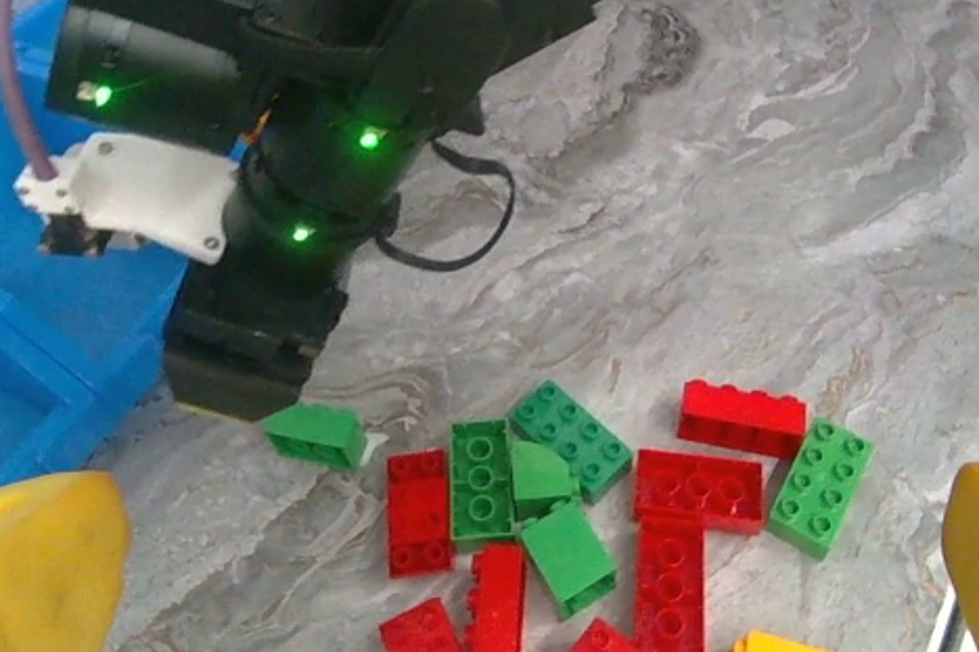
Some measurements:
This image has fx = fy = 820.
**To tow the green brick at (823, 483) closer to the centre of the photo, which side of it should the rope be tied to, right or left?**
left

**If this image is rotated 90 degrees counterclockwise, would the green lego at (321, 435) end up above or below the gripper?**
below

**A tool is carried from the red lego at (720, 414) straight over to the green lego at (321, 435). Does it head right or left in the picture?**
left

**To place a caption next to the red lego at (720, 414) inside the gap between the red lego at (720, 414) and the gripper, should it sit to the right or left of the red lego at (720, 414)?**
left

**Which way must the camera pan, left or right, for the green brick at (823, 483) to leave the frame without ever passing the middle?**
left

